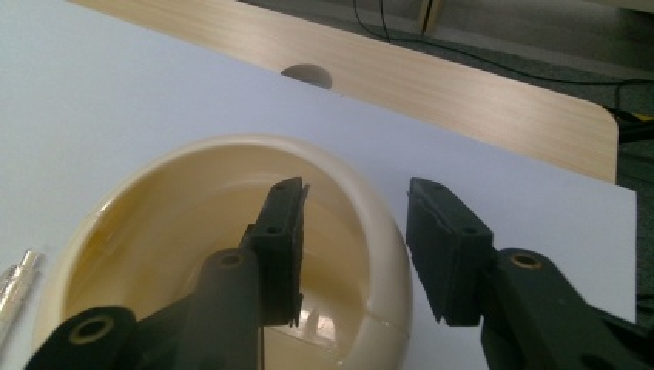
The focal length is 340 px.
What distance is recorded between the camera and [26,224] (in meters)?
0.20

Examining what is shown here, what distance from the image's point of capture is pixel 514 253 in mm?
70

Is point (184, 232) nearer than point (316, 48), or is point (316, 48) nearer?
point (184, 232)

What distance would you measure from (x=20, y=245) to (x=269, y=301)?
0.20 meters

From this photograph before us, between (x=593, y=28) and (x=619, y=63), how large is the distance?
18.2cm

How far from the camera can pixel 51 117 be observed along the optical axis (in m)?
0.25

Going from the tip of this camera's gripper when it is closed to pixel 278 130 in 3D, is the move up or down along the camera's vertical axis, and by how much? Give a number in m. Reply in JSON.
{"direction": "up", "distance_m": 0.045}

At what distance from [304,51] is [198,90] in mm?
111

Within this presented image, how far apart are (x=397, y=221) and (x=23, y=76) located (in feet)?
1.04

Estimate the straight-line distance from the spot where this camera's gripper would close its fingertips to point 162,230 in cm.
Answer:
7.2

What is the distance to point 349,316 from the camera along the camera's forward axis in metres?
0.17

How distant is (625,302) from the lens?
0.17 m

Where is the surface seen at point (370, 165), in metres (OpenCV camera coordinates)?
(0.029, -0.012, 0.218)

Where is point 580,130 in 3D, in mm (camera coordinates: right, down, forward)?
(199, -43, 260)

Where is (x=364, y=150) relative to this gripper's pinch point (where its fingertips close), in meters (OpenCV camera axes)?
(0.017, -0.029, 0.113)

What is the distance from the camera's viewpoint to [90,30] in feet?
1.00

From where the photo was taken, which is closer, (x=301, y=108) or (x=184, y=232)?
(x=184, y=232)

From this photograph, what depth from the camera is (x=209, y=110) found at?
9.76 inches

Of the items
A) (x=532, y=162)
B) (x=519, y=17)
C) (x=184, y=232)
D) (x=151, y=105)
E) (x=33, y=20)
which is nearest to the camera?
(x=184, y=232)

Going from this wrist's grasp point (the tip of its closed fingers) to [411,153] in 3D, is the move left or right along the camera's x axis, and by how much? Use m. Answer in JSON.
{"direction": "right", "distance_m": 0.047}

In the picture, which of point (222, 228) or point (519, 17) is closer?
point (222, 228)

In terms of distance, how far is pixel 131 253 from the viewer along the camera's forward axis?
4.48 inches

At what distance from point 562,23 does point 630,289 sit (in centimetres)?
160.6

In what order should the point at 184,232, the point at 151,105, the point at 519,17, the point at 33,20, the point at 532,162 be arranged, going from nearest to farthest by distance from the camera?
the point at 184,232
the point at 532,162
the point at 151,105
the point at 33,20
the point at 519,17

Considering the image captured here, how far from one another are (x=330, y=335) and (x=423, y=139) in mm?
139

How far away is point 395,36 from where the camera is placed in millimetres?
1431

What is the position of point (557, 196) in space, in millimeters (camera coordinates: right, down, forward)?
(141, 7, 204)
